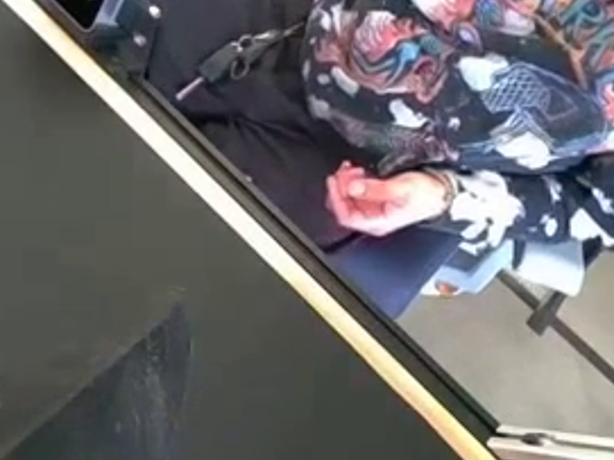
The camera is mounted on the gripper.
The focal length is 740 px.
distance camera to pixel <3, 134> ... 12.9 in.
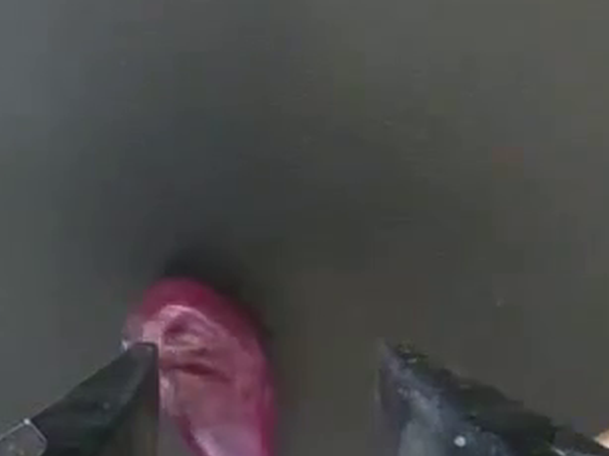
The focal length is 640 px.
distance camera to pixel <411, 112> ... 5.7 in.
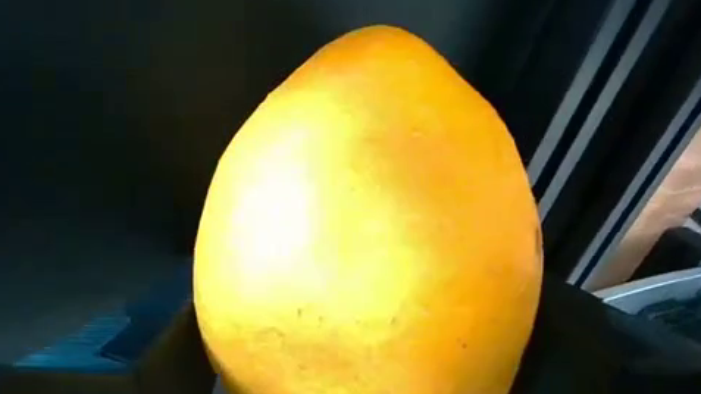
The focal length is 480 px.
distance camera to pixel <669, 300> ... 9.2 in.
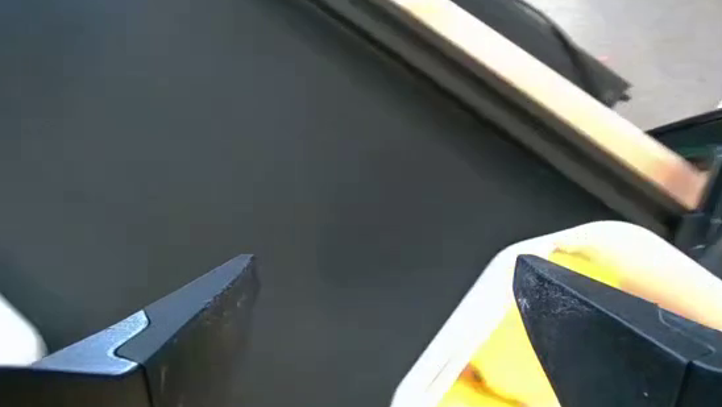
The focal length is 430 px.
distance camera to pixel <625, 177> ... 7.8 in.
